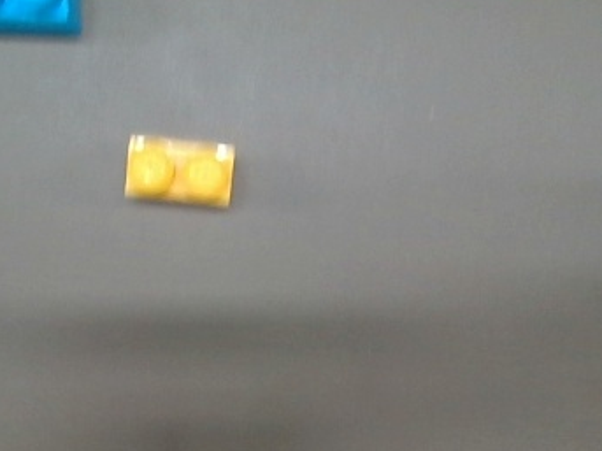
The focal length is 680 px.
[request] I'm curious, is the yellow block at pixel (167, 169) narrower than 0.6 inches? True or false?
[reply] False
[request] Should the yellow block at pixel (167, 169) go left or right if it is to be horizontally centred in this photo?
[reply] Right
